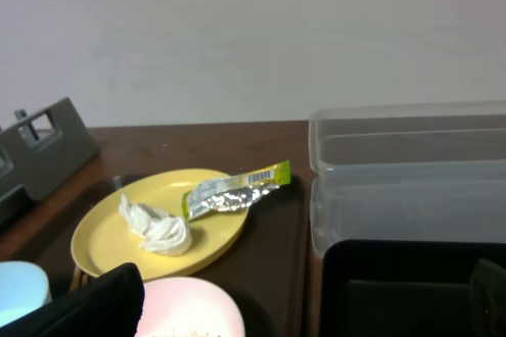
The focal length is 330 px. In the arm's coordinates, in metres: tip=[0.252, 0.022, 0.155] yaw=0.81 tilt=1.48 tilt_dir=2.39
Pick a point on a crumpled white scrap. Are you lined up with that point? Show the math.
Crumpled white scrap: at (161, 231)
Going straight down, the gripper lands: below the picture
Offset right in the picture ≈ -0.151 m
Offset up in the picture ≈ 0.188 m
Picture right, in the arm's axes = (cos(yaw), sin(yaw)) = (cos(0.81), sin(0.81)) = (0.689, 0.724)
Picture up, in the arm's axes = (-sin(yaw), cos(yaw)) = (-0.724, 0.689)
Move = offset right × picture right + offset up × picture up = -0.151 × (0.689, 0.724) + 0.188 × (-0.724, 0.689) = (-0.240, 0.020) m
New position = tip + move = (0.252, 0.022) + (-0.240, 0.020) = (0.012, 0.042) m
Length of the move = √((-0.240)² + 0.020²) = 0.241 m
Lined up (within 0.02 m)? 0.241 ≥ 0.02, so no
